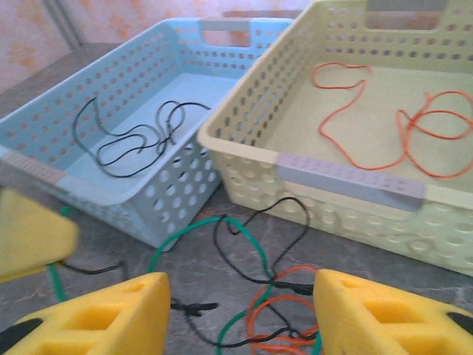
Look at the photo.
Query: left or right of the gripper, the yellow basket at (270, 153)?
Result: Right.
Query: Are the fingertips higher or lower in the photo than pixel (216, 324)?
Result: Higher.
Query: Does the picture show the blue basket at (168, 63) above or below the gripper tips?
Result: Above.
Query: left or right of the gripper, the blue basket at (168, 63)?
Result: Left.
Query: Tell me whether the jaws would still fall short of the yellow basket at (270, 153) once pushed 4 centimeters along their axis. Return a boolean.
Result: True
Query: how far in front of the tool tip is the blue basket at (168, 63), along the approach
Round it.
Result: 40 centimeters.
